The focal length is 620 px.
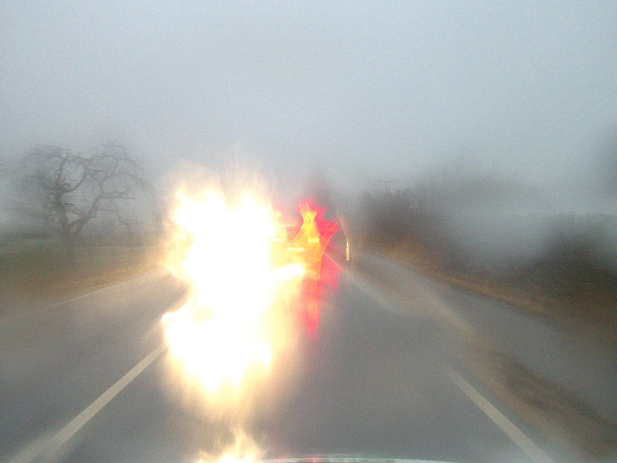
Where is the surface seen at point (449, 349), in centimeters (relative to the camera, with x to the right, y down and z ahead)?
(195, 155, 859)

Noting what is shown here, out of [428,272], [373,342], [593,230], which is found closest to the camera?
[373,342]

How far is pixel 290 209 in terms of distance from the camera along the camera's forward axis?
18.9 m

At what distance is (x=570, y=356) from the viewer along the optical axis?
8511 mm

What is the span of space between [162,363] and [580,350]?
19.5 ft

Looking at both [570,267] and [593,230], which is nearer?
[593,230]

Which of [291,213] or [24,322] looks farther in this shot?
[291,213]

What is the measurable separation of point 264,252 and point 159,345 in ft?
36.5

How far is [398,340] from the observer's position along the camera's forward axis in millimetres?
8719

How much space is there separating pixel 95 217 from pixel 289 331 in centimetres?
2586

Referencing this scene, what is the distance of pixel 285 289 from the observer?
18965 mm

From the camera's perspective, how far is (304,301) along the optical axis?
1878 cm

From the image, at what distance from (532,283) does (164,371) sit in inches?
500

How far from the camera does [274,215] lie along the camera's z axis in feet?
61.7

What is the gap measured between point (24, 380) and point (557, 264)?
14184mm

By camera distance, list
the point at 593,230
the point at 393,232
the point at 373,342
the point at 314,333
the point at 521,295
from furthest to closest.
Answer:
1. the point at 393,232
2. the point at 314,333
3. the point at 521,295
4. the point at 593,230
5. the point at 373,342

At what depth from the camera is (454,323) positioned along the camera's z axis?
36.9 feet

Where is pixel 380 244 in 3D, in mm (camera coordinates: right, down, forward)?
(5494, 957, 47723)

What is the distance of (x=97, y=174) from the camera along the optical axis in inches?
1596

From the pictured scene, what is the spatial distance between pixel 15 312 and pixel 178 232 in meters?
18.3

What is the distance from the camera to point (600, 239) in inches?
498

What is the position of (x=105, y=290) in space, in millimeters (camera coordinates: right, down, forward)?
(-5469, 1503, 16791)

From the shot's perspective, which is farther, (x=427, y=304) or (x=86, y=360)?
(x=427, y=304)
